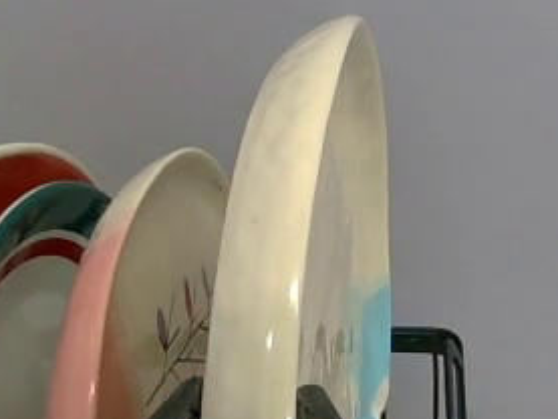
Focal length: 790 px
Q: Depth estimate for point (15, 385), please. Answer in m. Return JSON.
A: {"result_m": 0.232}
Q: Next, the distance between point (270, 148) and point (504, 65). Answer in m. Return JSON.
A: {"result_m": 0.225}
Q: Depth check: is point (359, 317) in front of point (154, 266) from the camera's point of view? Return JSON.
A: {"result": false}
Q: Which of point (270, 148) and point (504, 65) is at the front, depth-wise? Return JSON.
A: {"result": "point (270, 148)"}
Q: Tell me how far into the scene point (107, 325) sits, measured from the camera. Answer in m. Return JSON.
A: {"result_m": 0.187}
